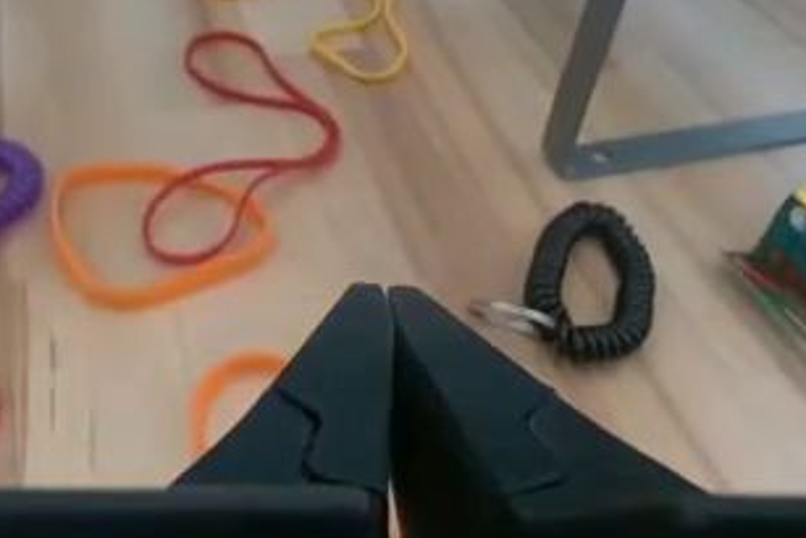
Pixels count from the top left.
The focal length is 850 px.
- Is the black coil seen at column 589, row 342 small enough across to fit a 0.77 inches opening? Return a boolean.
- False
